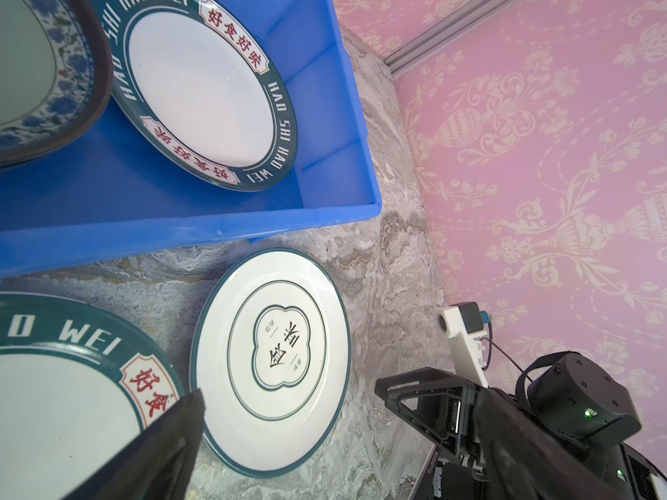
1. Does the claw lie to the left of the blue bin near (99, 202) here?
No
2. If the gripper's fingertips can go 0.5 m, is the blue-flowered plate near (27, 80) too far away to reach in a straight line?
No
3. Assuming the fingertips can cover 0.4 m in a straight line, is the teal-lettered plate near (272, 341) close enough for them to reach?
Yes
